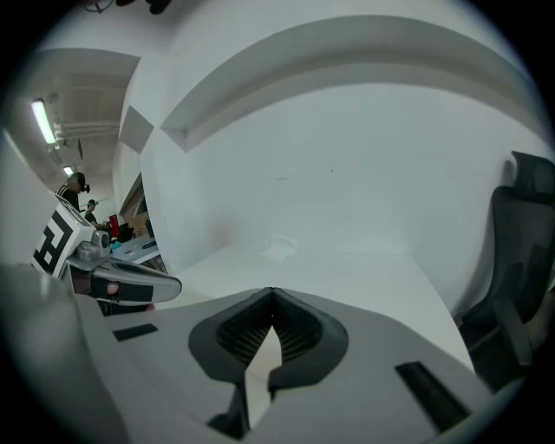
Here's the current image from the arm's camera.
- Determine whether the point at [317, 159] is located at a distance greater than 70 cm from the camera. (yes/no)
- No.
- I need to know if the point at [239, 297] is closer than 5 cm to the camera. (yes/no)
- No.
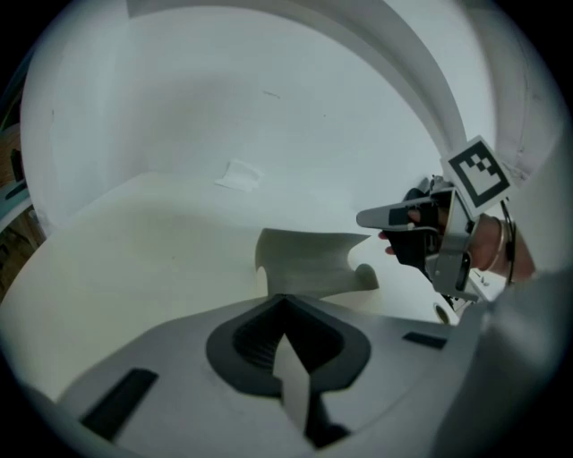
- Determine whether the point at [221, 218] is located at a distance greater than 15 cm from the camera. (yes/no)
- Yes.
- I need to know if the point at [208, 263] is closer than 7.6 cm to the camera. (yes/no)
- No.
